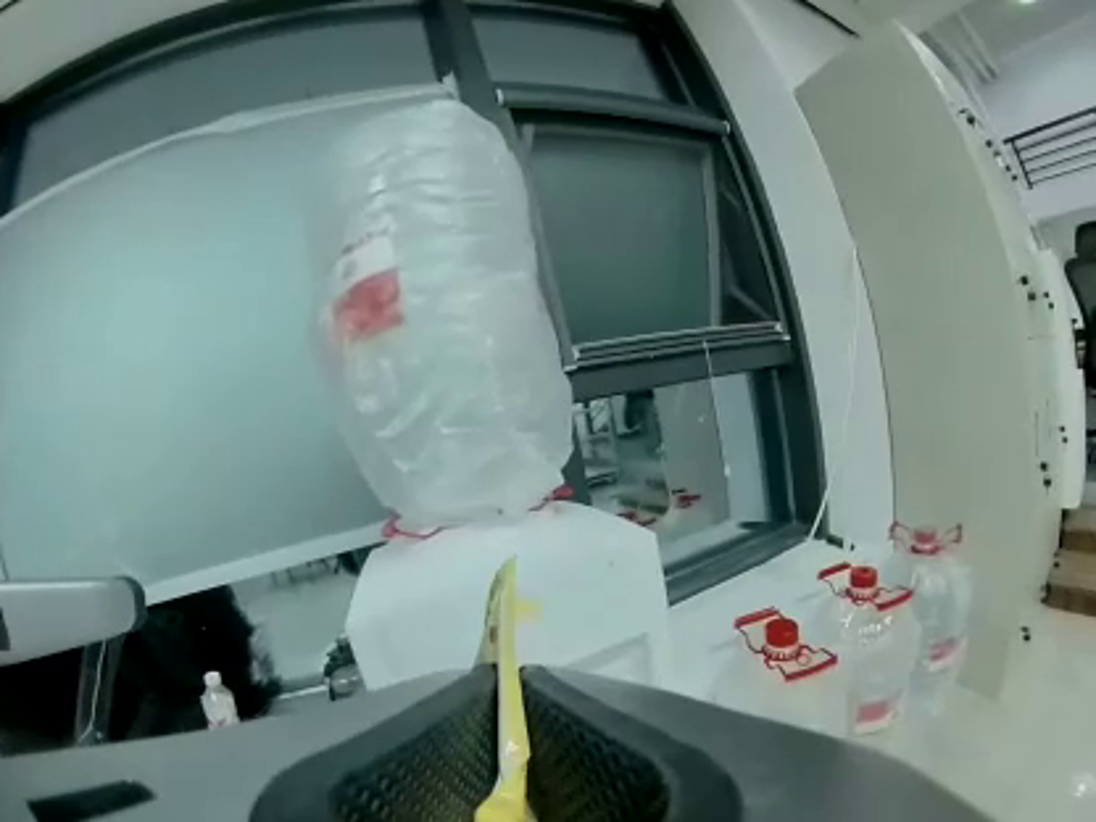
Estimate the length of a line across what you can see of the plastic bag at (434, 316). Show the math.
True size ≈ 23.5 cm
Endpoints: (318, 342), (540, 293)
Size in pixels = sqrt((540 - 318)^2 + (342 - 293)^2) = 227 px
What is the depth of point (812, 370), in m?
1.238
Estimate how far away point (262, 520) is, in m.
0.923
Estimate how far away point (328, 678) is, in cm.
77.7
